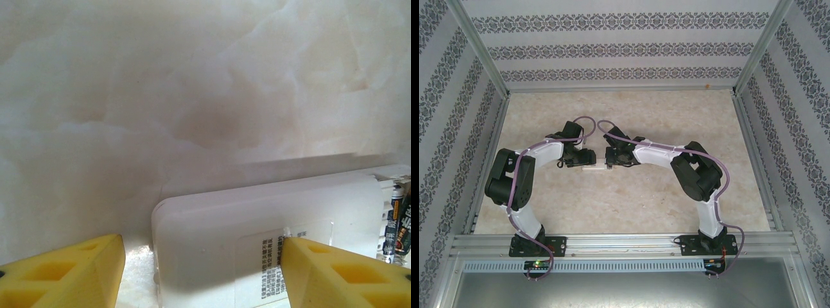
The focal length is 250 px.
* **end effector tip to the white remote control located at [256, 225] distance:** 0.022 m.
